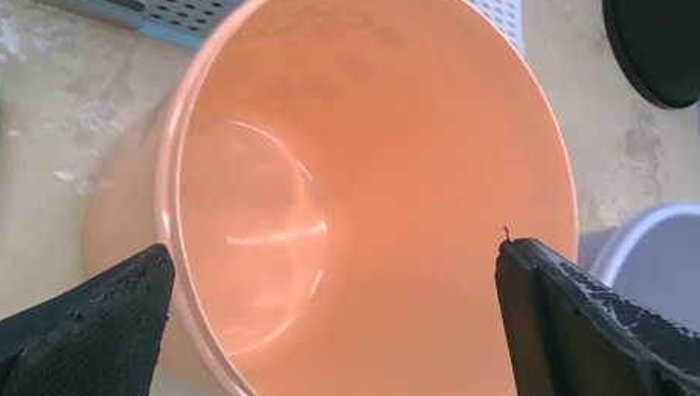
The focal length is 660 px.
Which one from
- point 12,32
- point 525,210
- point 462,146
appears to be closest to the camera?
point 525,210

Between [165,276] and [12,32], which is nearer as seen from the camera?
[165,276]

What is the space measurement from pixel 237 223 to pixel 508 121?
0.24 meters

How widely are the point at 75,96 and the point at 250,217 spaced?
0.16 m

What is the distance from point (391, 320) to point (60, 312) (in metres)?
0.37

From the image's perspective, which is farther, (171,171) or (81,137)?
(81,137)

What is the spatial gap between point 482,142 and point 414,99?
5.5cm

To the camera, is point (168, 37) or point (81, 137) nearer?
point (81, 137)

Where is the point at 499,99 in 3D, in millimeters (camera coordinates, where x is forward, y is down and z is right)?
(384, -59, 89)

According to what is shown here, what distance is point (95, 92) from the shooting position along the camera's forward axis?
0.48 meters

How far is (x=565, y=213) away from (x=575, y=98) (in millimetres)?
452

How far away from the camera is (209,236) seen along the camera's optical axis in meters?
0.51

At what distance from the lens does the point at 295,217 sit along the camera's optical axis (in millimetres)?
555

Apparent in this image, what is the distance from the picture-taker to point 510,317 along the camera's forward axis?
0.15 meters

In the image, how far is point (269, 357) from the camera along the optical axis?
0.52 metres

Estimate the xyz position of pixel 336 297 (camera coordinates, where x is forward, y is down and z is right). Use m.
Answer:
(0.542, 0.080, -0.010)

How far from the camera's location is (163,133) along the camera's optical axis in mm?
256

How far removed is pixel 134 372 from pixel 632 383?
0.09m

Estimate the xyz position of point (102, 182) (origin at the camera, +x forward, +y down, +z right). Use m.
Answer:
(0.440, -0.011, -0.162)

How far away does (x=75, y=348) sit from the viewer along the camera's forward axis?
101mm

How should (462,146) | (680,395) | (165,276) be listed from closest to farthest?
1. (680,395)
2. (165,276)
3. (462,146)

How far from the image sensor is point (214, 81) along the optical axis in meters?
0.46

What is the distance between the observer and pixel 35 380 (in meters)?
0.09
